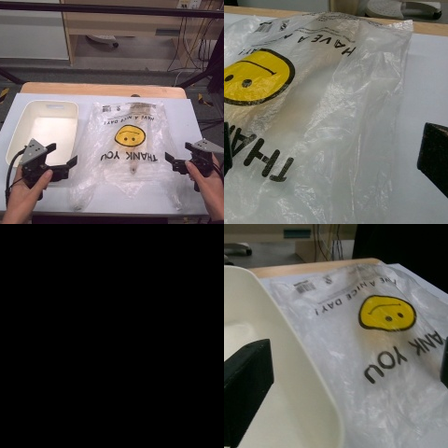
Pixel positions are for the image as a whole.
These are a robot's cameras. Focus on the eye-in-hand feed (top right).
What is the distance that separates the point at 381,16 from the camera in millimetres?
1685

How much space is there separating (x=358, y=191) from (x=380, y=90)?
0.129 metres

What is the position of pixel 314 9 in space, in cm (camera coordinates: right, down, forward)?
(-15.8, -75.9, 149.3)

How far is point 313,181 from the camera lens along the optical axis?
0.585 ft

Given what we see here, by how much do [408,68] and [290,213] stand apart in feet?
0.784

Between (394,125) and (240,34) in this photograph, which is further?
(240,34)

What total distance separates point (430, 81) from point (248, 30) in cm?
33.2

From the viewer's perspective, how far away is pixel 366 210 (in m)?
0.164

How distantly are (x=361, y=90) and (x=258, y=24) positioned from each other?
10.97 inches

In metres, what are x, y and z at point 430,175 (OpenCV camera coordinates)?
(0.039, 0.027, 0.092)

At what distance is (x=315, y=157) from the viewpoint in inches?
7.68

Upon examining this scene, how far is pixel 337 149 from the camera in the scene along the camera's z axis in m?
0.202

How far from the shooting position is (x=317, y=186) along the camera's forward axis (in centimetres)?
17.5

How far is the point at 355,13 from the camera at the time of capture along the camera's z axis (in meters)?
1.924

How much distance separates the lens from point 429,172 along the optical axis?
0.092m

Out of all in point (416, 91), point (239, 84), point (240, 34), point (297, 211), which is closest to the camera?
point (297, 211)

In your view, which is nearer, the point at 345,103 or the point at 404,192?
the point at 404,192

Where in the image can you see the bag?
[294,107]
